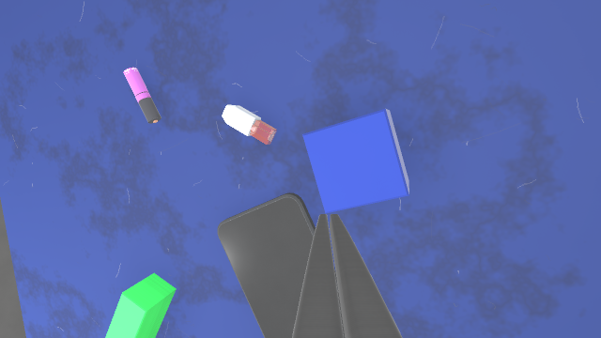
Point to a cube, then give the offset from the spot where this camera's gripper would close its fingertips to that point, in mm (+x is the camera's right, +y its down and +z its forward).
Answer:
[358, 161], offset (22, -20, 68)

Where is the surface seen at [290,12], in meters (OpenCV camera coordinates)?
(-0.007, -0.104, 0.219)

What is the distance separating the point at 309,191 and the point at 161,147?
12.9 cm

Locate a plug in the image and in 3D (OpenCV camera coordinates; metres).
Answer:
[248,123], at (-0.036, -0.031, 0.227)

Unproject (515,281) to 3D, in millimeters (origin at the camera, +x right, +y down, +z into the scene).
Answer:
(132, 69, 202)

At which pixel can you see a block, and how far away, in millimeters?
[142,309], 251 millimeters

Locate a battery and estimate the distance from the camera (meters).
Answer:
[142, 95], 0.254 meters

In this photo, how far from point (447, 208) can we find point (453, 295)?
0.190 feet

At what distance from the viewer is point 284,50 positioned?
0.224 metres

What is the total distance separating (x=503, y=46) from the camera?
7.31 inches

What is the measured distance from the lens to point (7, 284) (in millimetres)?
508

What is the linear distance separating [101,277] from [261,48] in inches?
10.18

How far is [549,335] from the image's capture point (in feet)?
0.658

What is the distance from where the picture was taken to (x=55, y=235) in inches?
12.61

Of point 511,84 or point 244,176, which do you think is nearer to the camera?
point 511,84

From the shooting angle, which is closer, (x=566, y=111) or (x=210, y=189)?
(x=566, y=111)

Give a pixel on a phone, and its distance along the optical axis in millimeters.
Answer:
(271, 259), 242 millimeters

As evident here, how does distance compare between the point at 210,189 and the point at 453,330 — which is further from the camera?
the point at 210,189

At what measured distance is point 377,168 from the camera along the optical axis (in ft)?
0.562

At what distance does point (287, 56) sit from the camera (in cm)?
22.4

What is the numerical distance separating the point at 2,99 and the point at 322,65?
0.315 metres

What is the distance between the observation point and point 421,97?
0.203 meters
